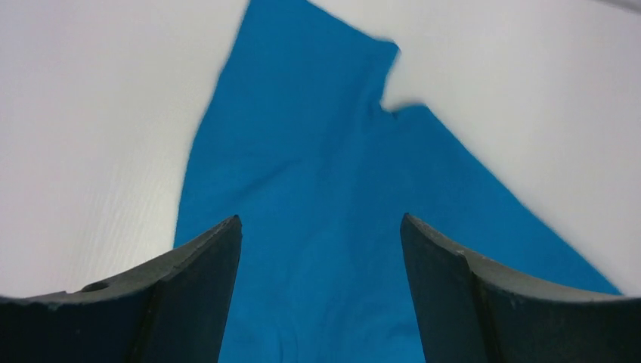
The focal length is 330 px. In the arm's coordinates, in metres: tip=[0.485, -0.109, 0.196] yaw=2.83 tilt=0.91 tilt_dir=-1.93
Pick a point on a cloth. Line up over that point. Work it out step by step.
Cloth: at (312, 162)
Where the gripper would land: (314, 206)
Gap right in the picture ≈ -0.001 m
Gap up in the picture ≈ 0.043 m
Picture right, in the arm's axes = (cos(yaw), sin(yaw)) = (cos(2.83), sin(2.83)) = (-0.952, 0.307)
Picture up, in the arm's axes = (-sin(yaw), cos(yaw)) = (-0.307, -0.952)
Move = gap right × picture right + gap up × picture up = -0.001 × (-0.952, 0.307) + 0.043 × (-0.307, -0.952) = (-0.012, -0.041) m
New position = tip + move = (0.485, -0.109) + (-0.012, -0.041) = (0.473, -0.150) m
Length of the move = √((-0.012)² + (-0.041)²) = 0.043 m
Lined up to begin with (within 0.02 m)? 0.043 ≥ 0.02, so no
